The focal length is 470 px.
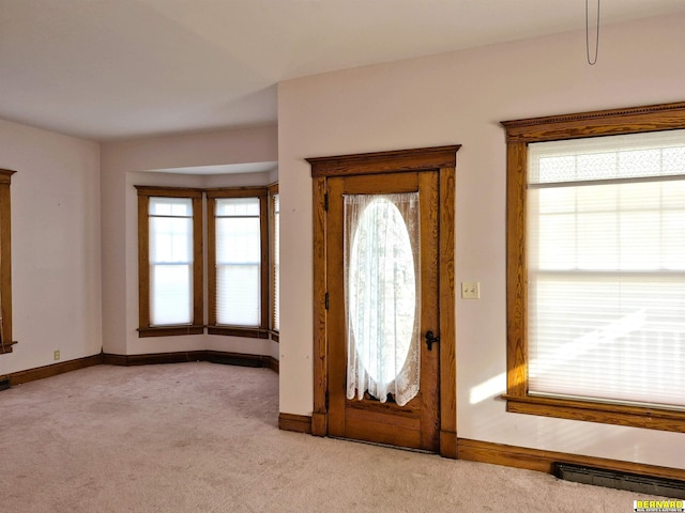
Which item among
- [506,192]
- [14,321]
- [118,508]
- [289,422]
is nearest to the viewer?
[118,508]

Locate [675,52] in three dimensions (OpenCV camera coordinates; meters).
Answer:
(2.02, -1.24, 2.86)

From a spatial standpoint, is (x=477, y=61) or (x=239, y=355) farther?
(x=239, y=355)

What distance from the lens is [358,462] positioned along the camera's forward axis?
327 centimetres

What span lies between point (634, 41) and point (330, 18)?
6.22 feet

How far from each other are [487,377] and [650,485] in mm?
1082

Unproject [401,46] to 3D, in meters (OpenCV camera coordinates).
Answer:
(0.41, -1.46, 3.28)

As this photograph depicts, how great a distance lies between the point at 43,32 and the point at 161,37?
732mm

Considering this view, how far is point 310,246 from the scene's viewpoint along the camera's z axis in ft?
12.5

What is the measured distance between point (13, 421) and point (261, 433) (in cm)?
222

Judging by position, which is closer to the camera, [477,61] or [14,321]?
[477,61]

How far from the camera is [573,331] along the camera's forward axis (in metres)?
3.08

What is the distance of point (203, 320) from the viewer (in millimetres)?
6477

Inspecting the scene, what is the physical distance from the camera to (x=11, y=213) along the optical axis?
17.0 feet

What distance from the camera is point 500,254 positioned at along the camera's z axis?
10.6ft

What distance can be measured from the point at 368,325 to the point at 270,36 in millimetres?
2156

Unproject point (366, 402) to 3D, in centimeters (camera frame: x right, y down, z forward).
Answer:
(18, 112, 362)

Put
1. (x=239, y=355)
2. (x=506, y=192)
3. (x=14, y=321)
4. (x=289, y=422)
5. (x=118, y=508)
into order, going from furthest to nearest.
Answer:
1. (x=239, y=355)
2. (x=14, y=321)
3. (x=289, y=422)
4. (x=506, y=192)
5. (x=118, y=508)

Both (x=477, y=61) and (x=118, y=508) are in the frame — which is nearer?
(x=118, y=508)

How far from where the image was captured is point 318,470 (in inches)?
124

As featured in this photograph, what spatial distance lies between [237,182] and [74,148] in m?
2.01

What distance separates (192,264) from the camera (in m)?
6.45

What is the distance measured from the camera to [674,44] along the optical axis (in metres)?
2.87
